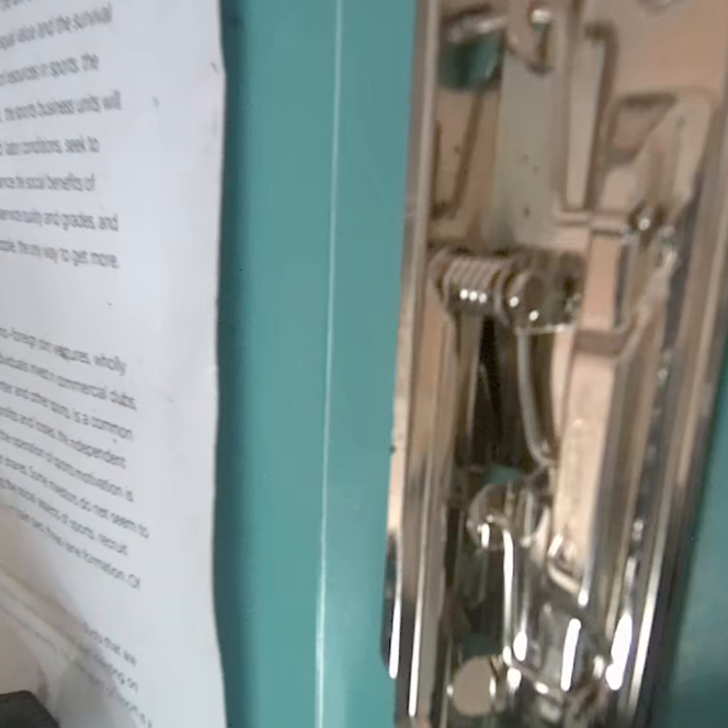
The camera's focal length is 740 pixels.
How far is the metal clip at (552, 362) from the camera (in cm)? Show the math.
True size ≈ 3.3 cm
Endpoints: (398, 336), (716, 390)
Apparent size = √((716 − 398)² + (390 − 336)²) = 323 px
Distance from the camera = focal length × true size / apparent size = 740 × 3.3 / 323 = 7.6 cm
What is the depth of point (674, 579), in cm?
7.7
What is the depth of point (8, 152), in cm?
15.5
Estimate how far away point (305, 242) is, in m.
0.105
